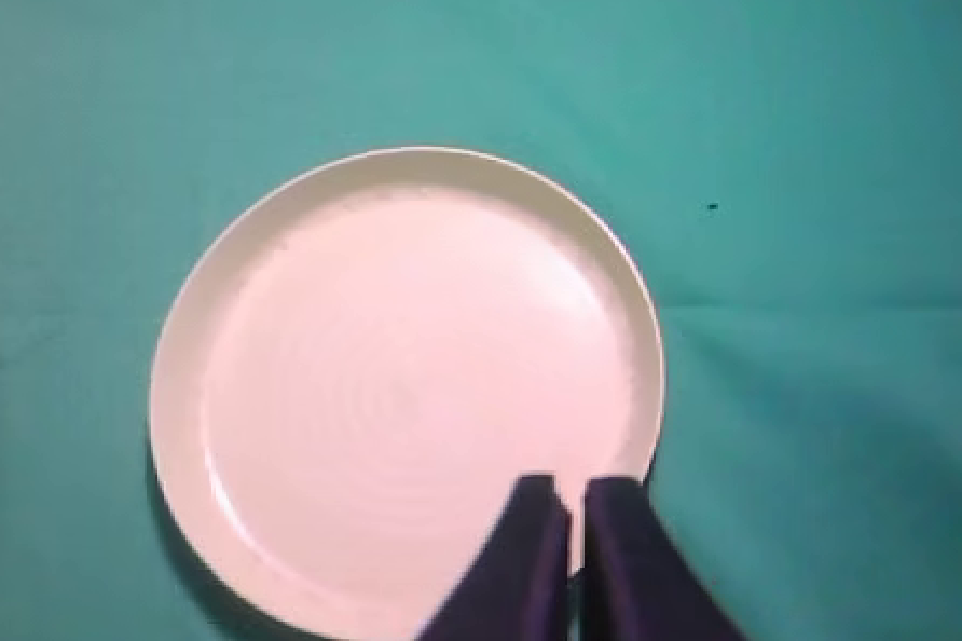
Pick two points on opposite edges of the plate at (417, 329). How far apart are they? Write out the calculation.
Real span ≈ 18.9 cm
Opposite edges: (164, 491), (644, 282)
Apparent span = √((644 − 164)² + (491 − 282)²) = 524 px
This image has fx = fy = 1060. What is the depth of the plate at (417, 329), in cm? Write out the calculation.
Depth = focal length × real span ÷ apparent span = 1060 × 18.9 ÷ 524 = 38.2 cm
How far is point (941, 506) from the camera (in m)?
0.389
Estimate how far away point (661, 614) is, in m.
0.085
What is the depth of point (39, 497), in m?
0.397
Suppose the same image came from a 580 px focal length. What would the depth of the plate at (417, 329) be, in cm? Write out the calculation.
Depth = focal length × real span ÷ apparent span = 580 × 18.9 ÷ 524 = 20.9 cm
